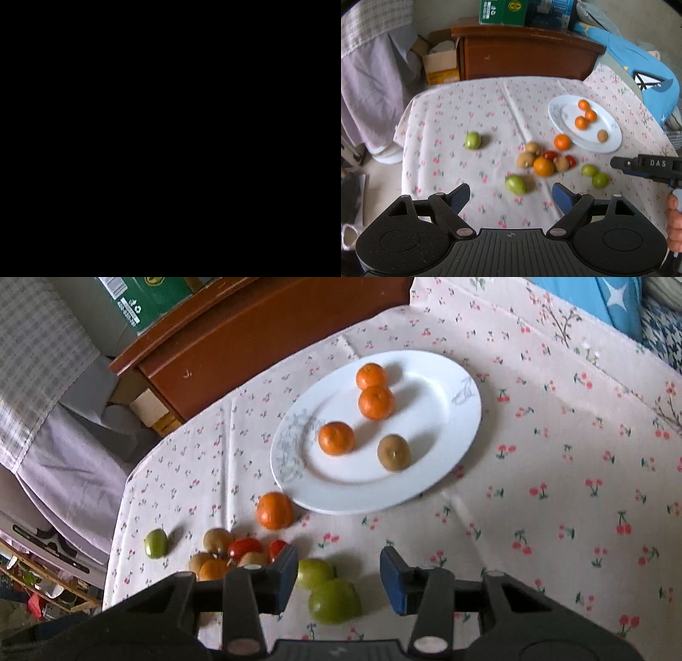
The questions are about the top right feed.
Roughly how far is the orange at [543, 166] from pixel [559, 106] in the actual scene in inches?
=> Roughly 7.9 inches.
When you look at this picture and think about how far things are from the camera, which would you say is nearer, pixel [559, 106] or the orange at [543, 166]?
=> The orange at [543, 166].
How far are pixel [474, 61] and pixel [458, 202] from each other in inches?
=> Roughly 15.6 inches.
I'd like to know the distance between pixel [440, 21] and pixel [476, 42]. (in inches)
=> Roughly 17.8 inches.
